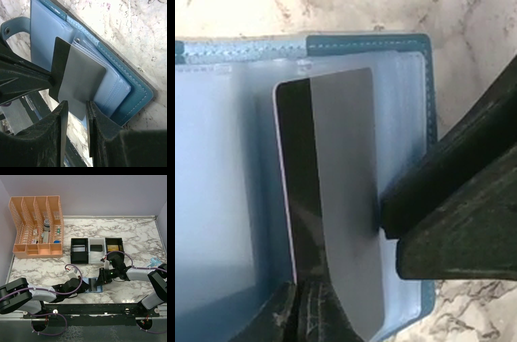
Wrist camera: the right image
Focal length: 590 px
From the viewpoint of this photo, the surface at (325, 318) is 111 mm away.
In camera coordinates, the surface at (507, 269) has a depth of 168 mm.
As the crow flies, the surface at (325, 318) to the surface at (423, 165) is 84 mm.
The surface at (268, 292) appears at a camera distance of 151 mm.
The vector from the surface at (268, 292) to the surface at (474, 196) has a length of 60 mm.
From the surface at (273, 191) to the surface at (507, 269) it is 71 mm.
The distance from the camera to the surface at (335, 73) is 165 mm.
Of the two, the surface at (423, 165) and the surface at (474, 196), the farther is the surface at (423, 165).
